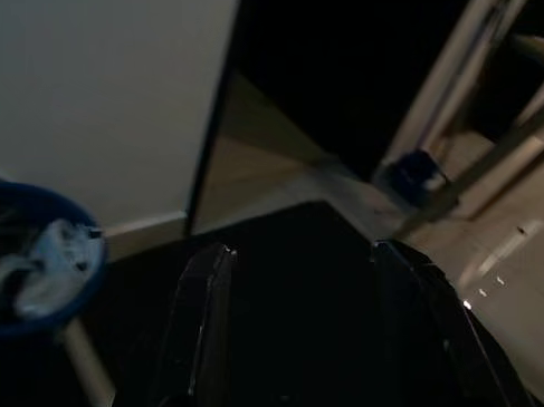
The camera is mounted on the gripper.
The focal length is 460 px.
> Let me know the depth of the spot at pixel column 162, row 74. In meters, please.
~0.814 meters
> Let me know the depth of the spot at pixel column 508, row 395. In meters, please.
~0.068 meters
> Let me know the depth of the spot at pixel column 156, row 187. In meters, please.
~0.999 meters
> Let me know the depth of the spot at pixel column 137, row 220. In meters, please.
~1.034 meters
